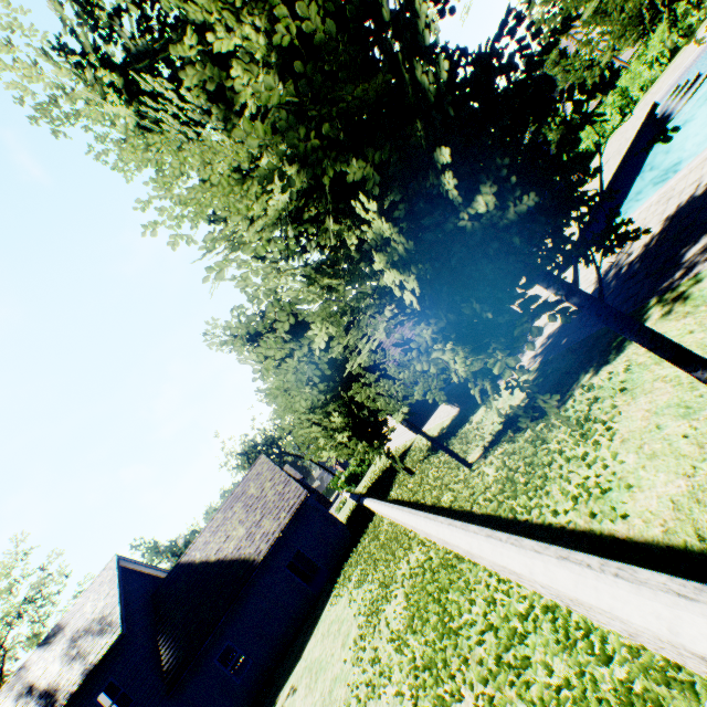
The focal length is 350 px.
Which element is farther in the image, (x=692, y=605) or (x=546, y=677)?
(x=546, y=677)

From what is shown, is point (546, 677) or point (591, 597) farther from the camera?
point (546, 677)

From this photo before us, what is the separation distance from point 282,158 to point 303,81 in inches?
15.4

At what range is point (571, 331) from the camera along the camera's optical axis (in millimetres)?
8922

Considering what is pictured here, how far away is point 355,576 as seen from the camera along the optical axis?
44.2ft

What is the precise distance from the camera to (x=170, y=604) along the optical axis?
20.3m

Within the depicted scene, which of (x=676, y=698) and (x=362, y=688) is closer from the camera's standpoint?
(x=676, y=698)

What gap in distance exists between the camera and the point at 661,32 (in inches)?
846

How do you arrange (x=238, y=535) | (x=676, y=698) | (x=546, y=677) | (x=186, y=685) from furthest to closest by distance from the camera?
1. (x=238, y=535)
2. (x=186, y=685)
3. (x=546, y=677)
4. (x=676, y=698)

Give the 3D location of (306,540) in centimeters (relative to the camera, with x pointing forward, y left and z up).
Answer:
(1912, 254, -1013)

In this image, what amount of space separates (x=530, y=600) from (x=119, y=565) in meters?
26.1

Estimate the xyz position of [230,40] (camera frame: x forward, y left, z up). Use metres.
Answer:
(2.19, 0.76, 1.94)

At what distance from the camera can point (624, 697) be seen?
2.78m

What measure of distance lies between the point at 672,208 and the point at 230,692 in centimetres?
2482

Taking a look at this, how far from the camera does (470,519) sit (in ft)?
24.6

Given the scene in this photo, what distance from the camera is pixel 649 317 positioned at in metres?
6.07

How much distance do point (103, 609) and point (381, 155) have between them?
86.9 ft

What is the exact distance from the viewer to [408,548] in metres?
9.79

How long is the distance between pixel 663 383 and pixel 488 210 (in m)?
4.29

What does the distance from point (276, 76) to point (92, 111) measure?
8.09 ft

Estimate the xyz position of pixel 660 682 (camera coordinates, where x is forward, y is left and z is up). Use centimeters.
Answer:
(265, -230, -246)

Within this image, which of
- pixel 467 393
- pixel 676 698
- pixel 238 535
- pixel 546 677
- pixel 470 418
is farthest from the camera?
pixel 238 535

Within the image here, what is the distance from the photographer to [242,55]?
8.62 feet
